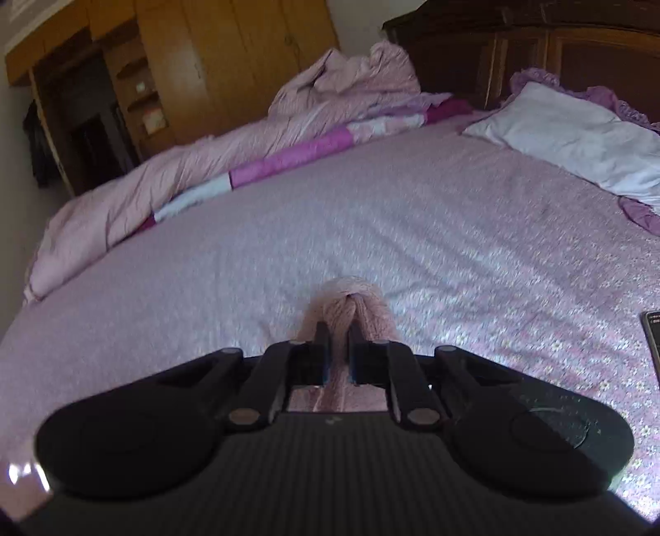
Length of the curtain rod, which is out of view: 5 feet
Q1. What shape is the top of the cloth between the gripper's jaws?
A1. A rounded arch

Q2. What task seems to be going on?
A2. The gripper seems to be picking up or folding a cloth on the bed.

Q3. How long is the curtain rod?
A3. The curtain rod is 5 feet long.

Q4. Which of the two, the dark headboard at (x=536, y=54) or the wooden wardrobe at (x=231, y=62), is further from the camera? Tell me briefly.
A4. The wooden wardrobe is the more distant one.

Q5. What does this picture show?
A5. A black two-jawed gripper holds a pink cloth over a bed with a floral sheet, with a rumpled blanket, a white pillow and wooden furniture behind it.

